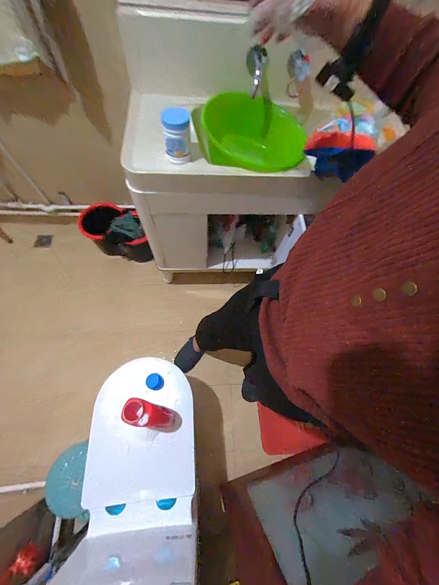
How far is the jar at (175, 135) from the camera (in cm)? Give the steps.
Edges: (175, 107), (175, 164)
True span ~ 16.5 cm
Span in the image = 164 - 107 = 57 px
Focal length ~ 230 px
Depth = focal length * true span / span in the image = 230 * 16.5 / 57 = 66.6 cm
